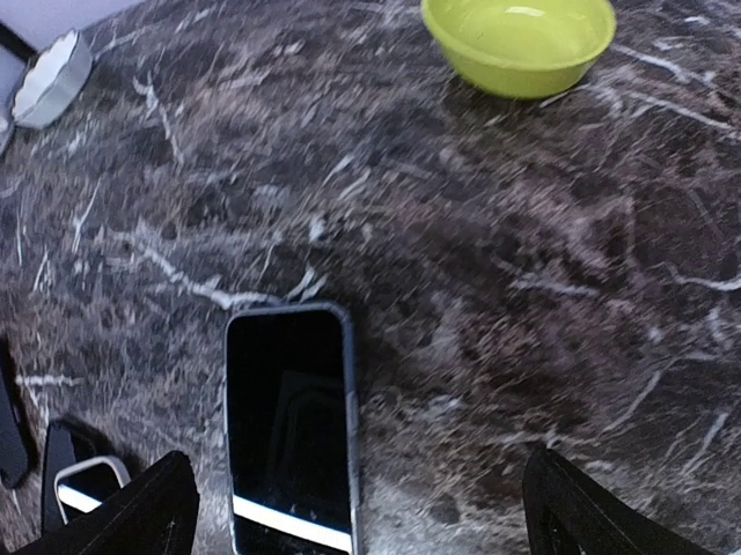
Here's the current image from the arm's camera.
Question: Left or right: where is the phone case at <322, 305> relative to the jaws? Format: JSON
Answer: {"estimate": "left"}

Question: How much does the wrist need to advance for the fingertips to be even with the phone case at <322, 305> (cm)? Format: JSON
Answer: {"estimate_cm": 11.6}

